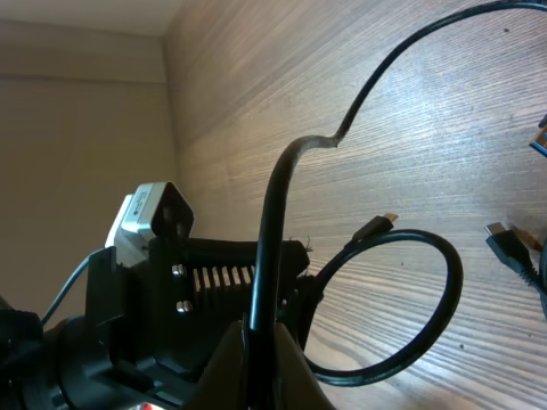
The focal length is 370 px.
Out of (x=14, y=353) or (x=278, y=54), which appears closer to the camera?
(x=14, y=353)

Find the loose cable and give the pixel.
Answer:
(266, 229)

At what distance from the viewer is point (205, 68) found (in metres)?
0.702

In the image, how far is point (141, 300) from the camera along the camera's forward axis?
0.171 metres

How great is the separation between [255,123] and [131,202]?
366 millimetres

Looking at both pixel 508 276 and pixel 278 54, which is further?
pixel 278 54

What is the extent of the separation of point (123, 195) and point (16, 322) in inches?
26.67

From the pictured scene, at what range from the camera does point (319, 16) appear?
437mm

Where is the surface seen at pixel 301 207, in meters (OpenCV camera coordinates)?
(0.038, 0.004, 0.515)

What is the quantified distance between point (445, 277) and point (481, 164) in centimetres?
10.9

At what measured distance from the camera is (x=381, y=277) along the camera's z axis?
0.412 meters

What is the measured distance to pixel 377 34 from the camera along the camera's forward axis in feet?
1.228

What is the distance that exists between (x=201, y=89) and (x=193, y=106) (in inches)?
2.19

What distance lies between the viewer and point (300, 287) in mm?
208

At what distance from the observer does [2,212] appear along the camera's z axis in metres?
0.705

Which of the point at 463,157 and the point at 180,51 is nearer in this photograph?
the point at 463,157

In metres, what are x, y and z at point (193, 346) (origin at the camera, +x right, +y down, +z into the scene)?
(-0.035, 0.062, 0.159)

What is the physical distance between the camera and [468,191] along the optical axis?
0.320 metres
